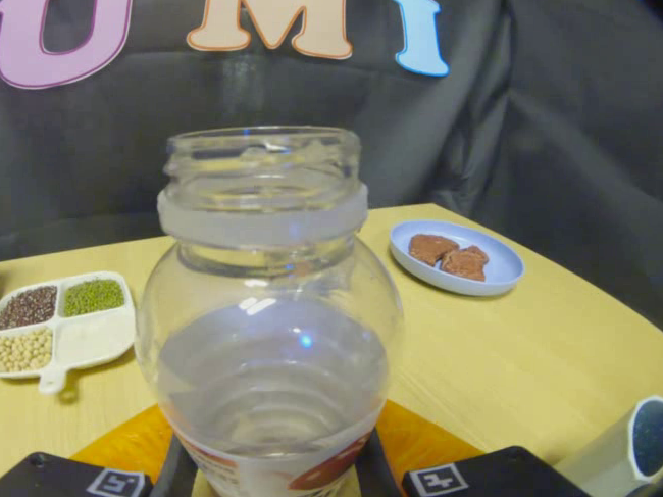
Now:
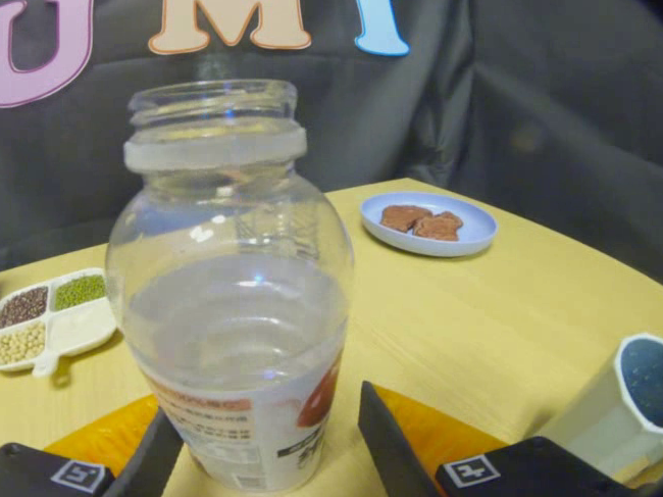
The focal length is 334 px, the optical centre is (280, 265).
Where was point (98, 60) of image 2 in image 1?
[132, 50]
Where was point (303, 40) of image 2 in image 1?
[344, 50]
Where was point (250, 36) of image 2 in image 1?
[291, 40]
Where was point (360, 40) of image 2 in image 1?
[401, 56]
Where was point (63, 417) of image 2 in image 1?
[70, 433]
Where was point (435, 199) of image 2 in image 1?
[462, 231]
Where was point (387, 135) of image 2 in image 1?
[417, 158]
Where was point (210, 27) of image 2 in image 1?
[252, 26]
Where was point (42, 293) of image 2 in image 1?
[50, 293]
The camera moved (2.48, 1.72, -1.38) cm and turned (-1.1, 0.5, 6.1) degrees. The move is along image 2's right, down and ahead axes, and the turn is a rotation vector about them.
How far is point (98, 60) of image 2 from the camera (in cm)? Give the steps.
Match in image 1: (132, 50)
Lens distortion: too large to triangulate
Depth by eye: about 38.9 cm
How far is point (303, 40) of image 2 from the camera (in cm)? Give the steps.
Match in image 1: (344, 50)
Lens distortion: too large to triangulate
Depth by eye: about 50.7 cm
